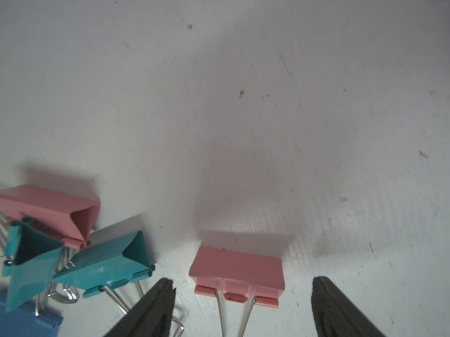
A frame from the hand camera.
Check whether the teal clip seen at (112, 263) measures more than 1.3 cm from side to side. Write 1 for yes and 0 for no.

1

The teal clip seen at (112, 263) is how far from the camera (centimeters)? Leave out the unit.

10.6

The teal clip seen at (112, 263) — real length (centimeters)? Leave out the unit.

5.3

